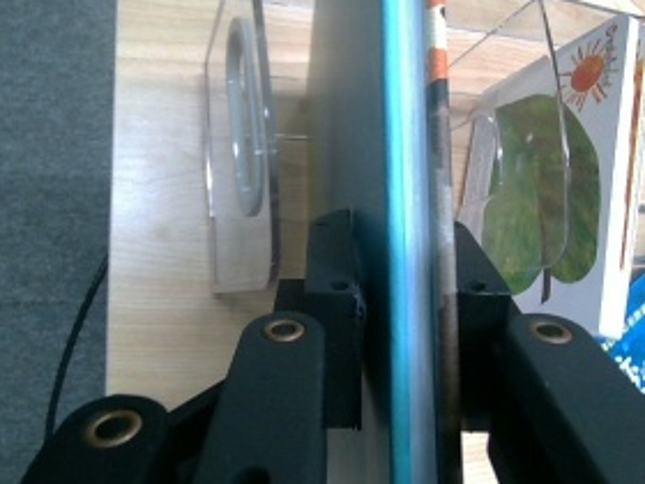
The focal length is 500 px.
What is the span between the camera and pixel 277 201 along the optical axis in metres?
0.176

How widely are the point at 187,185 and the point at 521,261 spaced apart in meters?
0.207

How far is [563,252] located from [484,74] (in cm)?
14.5

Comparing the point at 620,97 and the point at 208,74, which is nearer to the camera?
the point at 620,97

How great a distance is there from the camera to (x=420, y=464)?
69mm

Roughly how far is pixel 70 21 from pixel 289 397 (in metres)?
1.057

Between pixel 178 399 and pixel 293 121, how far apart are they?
0.625ft

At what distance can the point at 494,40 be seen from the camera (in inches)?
11.76

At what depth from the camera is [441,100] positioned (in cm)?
7.4

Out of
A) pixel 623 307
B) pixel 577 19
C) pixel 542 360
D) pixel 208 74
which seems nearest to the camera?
pixel 542 360

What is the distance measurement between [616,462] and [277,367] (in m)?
0.040

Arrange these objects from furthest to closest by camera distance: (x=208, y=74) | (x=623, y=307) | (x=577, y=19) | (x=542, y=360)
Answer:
(x=208, y=74) → (x=577, y=19) → (x=623, y=307) → (x=542, y=360)

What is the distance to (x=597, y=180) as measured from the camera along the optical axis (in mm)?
255

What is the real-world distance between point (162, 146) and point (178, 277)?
0.267 feet

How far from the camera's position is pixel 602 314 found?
23.5 centimetres

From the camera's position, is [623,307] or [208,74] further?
[208,74]

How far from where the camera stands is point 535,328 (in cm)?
7.6

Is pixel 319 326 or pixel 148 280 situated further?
pixel 148 280

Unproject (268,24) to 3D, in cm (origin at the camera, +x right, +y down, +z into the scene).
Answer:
(-3.7, -14.8, 34.1)

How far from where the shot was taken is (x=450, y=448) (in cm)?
6.9

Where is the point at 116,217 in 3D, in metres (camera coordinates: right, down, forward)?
(-0.121, -0.014, 0.297)

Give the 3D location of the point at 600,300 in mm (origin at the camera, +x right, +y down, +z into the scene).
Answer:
(134, 28, 237)

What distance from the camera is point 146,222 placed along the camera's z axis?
302 mm
